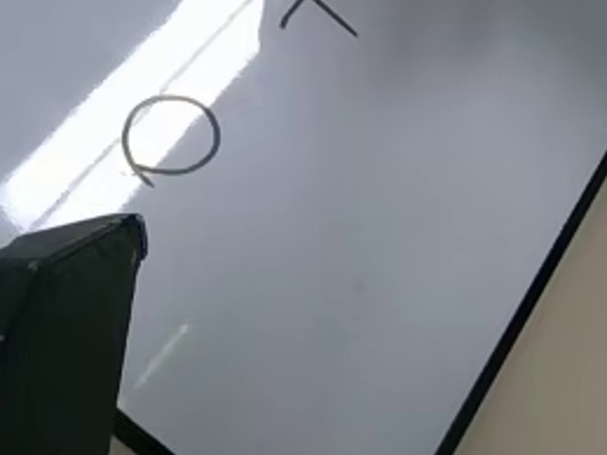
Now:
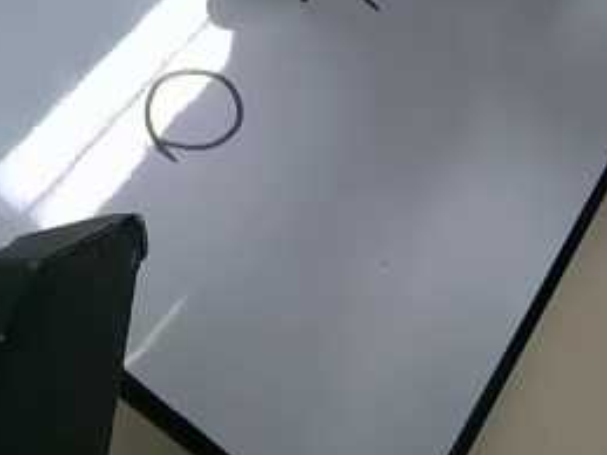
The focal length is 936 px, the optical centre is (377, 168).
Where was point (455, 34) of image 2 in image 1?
[434, 57]
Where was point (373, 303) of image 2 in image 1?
[352, 325]
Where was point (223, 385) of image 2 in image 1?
[202, 408]
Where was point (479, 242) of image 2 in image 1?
[458, 263]
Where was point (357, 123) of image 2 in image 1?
[336, 146]
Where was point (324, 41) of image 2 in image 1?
[303, 65]
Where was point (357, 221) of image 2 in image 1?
[336, 243]
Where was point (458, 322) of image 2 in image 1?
[437, 343]
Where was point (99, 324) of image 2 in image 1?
on the gripper
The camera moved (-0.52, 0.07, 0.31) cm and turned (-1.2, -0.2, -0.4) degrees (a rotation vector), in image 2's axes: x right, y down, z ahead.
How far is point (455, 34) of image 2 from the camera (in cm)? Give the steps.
In image 1: (434, 57)
Lens distortion: small
Corrected for the turn = (434, 57) rotated by (1.2, 0.2, 0.4) degrees = (438, 37)
Shift in x = 438 - 455 = -17 px
Pixels from centre = 438 - 377 = 61 px
Depth = (focal length × move right - pixels from centre × move ahead) / shift = (936 × (-0.52) - 61 × 0.31) / (-17) = (-486.72 - 18.91) / (-17) = -505.63 / (-17) = 29.7 cm
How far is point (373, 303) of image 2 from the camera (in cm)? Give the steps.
In image 1: (352, 325)
Lens distortion: small
Corrected for the turn = (352, 325) rotated by (1.2, 0.2, 0.4) degrees = (354, 305)
Shift in x = 354 - 373 = -19 px
Pixels from centre = 354 - 377 = -23 px
Depth = (focal length × move right - pixels from centre × move ahead) / shift = (936 × (-0.52) - (-23) × 0.31) / (-19) = (-486.72 - (-7.13)) / (-19) = -479.59 / (-19) = 25.2 cm
